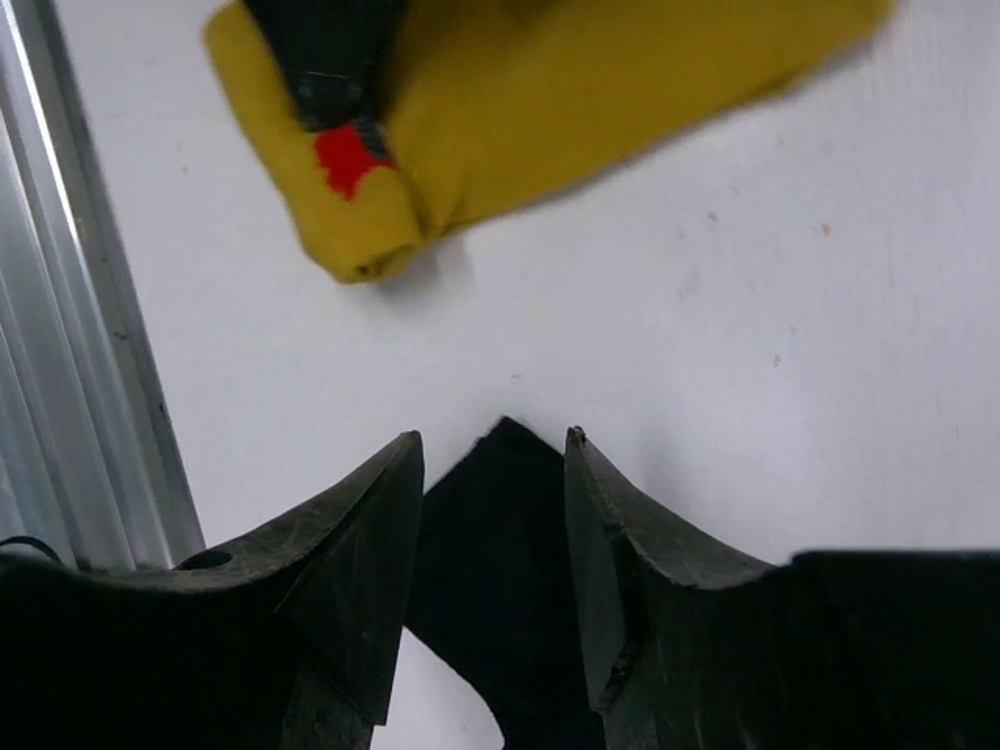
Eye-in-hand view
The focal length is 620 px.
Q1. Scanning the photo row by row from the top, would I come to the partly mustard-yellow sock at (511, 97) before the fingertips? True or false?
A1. True

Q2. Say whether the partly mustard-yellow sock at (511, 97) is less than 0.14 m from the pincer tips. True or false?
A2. True

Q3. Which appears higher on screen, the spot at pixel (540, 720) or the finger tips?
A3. The finger tips

